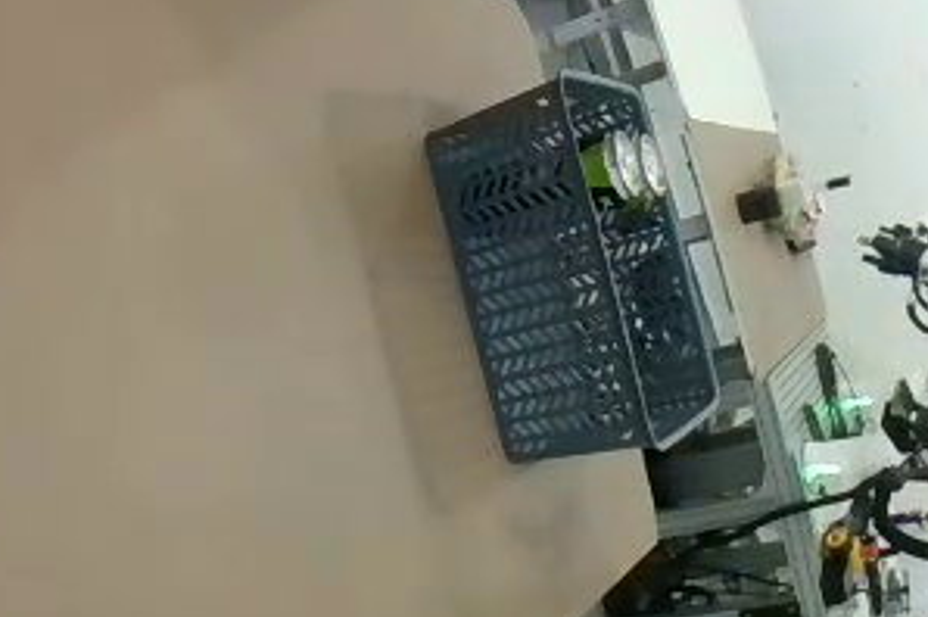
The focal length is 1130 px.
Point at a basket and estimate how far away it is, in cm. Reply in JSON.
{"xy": [580, 282], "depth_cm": 82.2}
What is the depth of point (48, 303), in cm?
52.5
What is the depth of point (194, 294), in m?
0.619
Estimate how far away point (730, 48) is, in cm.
287.5
